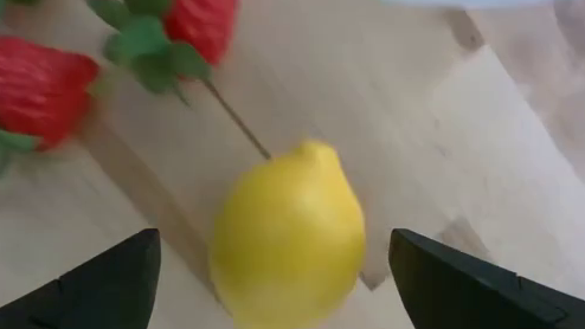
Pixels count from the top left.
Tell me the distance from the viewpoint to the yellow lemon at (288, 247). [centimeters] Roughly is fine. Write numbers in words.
eleven centimetres
